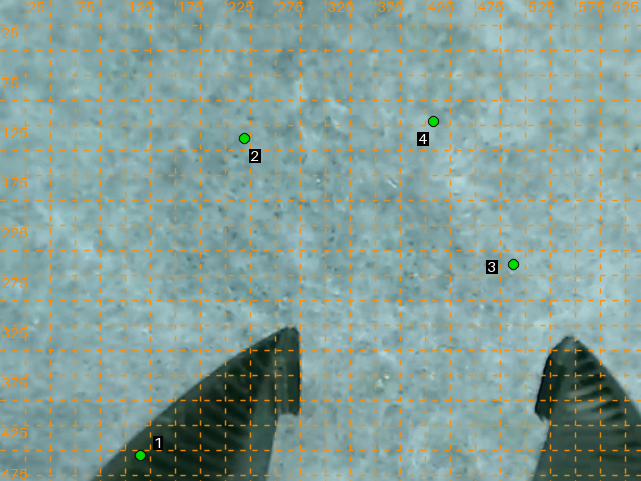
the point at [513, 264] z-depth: 13 centimetres
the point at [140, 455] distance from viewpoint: 8 centimetres
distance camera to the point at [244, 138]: 13 centimetres
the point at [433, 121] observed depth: 13 centimetres
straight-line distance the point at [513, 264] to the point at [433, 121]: 4 centimetres
